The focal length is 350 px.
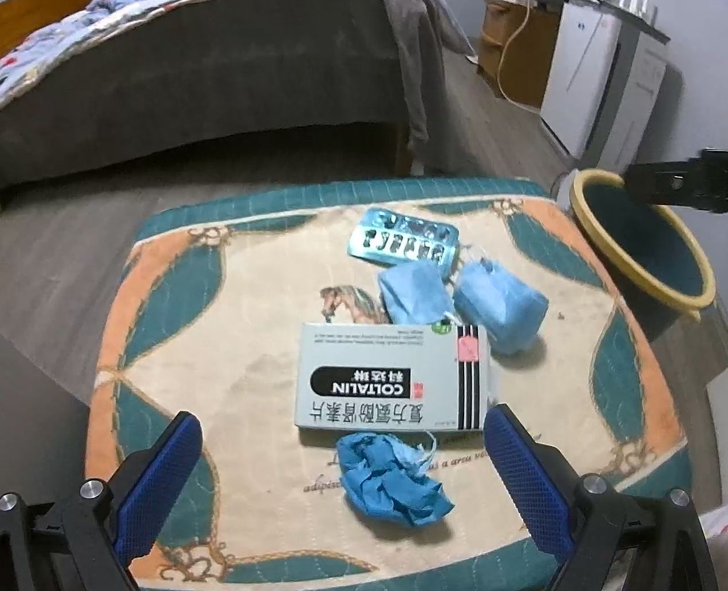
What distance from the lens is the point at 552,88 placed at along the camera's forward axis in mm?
1017

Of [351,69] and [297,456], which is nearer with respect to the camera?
[297,456]

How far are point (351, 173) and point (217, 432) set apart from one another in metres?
0.742

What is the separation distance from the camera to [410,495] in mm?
168

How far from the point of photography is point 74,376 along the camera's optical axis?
1.527ft

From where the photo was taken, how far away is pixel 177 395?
232mm

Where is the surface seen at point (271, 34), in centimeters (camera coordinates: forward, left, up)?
(58.2, 18.6, 56.1)

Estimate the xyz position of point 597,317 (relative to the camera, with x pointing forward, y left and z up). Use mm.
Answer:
(284, -224, -18)

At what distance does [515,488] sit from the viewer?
0.082m

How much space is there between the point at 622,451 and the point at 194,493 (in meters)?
0.317

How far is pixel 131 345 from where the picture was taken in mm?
254

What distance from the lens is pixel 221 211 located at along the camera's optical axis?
1.151 feet

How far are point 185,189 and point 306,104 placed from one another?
0.374 m

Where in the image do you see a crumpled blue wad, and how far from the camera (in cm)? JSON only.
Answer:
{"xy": [390, 480], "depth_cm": 17.6}

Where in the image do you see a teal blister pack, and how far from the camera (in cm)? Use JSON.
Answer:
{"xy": [404, 240], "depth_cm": 33.0}

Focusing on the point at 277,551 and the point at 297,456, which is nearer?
the point at 277,551

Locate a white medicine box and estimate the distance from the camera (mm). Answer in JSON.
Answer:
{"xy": [390, 377], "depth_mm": 222}

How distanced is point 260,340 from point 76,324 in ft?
1.839

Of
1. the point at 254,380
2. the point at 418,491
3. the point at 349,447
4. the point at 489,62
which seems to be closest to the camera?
the point at 418,491

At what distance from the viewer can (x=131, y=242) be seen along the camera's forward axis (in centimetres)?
67.6

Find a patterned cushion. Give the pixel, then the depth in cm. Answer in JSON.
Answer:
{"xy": [173, 349], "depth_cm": 25.7}

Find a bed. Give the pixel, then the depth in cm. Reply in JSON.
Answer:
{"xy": [207, 63], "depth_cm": 61.9}
